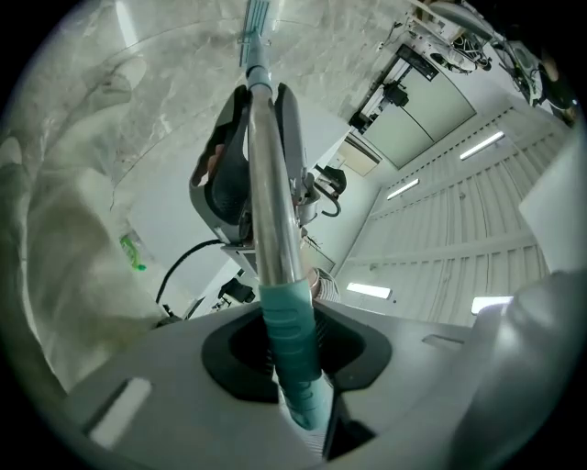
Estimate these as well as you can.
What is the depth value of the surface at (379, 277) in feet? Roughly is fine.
8 feet

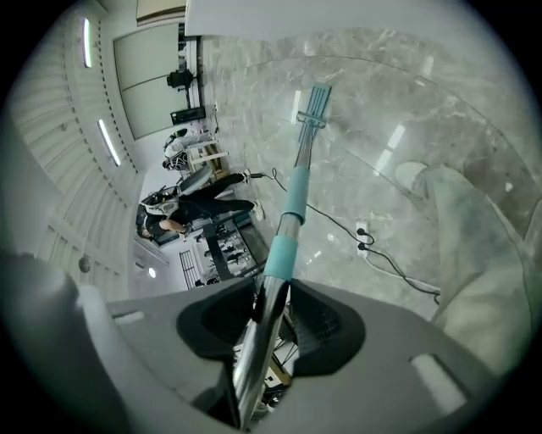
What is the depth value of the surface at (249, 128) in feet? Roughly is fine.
4 feet

